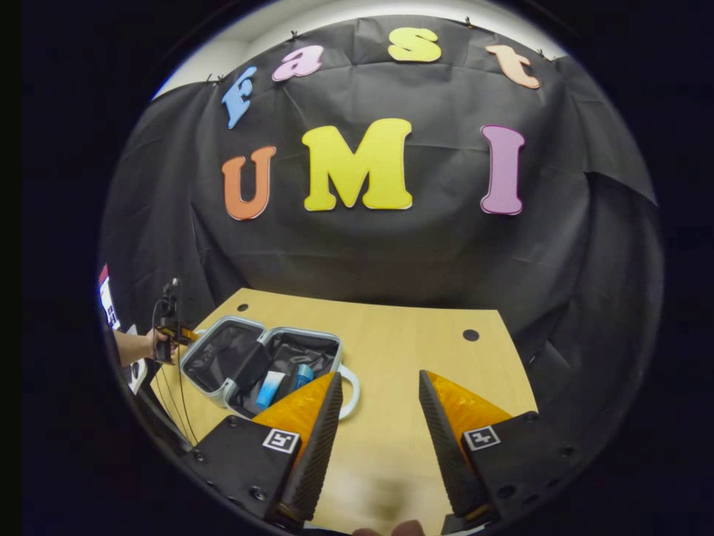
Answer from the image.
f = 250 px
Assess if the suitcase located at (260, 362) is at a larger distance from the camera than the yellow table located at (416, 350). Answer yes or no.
no
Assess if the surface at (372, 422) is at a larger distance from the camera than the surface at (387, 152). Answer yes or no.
no
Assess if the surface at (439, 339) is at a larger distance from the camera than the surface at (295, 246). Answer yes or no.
no
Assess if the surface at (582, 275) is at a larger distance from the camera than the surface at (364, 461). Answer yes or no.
yes
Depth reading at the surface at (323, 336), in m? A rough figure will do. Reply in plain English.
In this image, the depth of the surface at (323, 336) is roughly 0.61 m.
